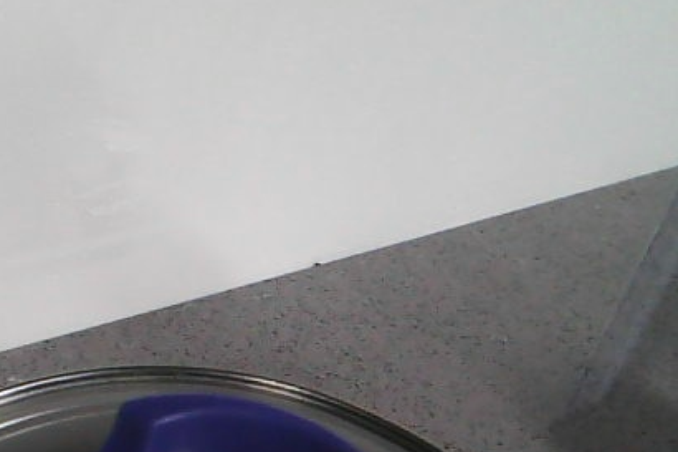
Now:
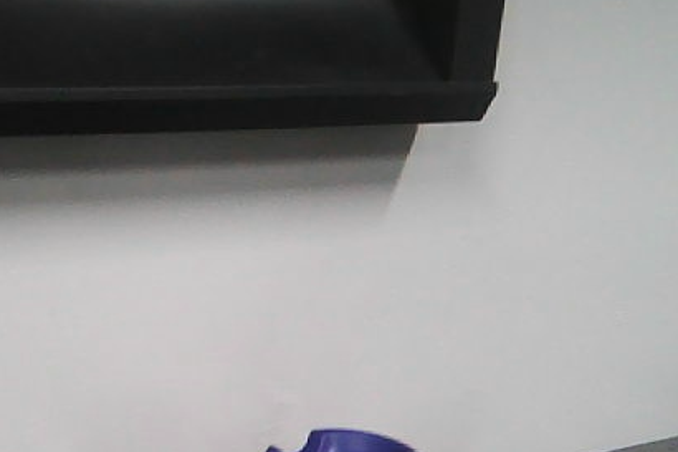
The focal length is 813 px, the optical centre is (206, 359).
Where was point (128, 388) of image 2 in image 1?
out of view
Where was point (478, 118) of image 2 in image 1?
out of view
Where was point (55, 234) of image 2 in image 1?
out of view
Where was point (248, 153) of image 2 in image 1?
out of view
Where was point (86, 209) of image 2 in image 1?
out of view
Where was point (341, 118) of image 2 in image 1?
out of view
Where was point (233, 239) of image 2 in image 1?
out of view
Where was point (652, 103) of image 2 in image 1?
out of view
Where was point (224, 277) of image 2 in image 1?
out of view
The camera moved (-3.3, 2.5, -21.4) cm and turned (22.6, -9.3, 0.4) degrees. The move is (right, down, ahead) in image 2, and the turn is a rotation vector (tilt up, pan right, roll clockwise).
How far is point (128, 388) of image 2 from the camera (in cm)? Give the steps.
Match in image 1: out of view, so can't triangulate
Estimated depth ≈ 54.3 cm
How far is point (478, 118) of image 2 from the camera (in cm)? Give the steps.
Match in image 1: out of view, so can't triangulate
Estimated depth ≈ 52.4 cm
